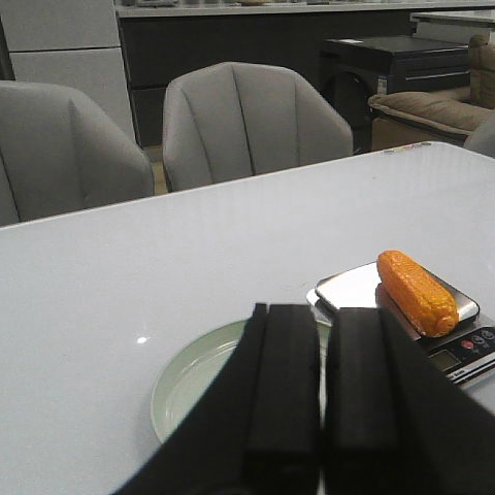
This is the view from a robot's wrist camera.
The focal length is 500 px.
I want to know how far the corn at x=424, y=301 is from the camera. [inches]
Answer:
18.8 inches
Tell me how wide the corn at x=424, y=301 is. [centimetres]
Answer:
4.5 centimetres
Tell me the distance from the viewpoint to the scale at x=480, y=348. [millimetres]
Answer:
497 millimetres
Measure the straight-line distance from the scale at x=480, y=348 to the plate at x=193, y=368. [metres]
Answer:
0.277 metres
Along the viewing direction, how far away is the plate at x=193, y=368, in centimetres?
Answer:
47.8 centimetres
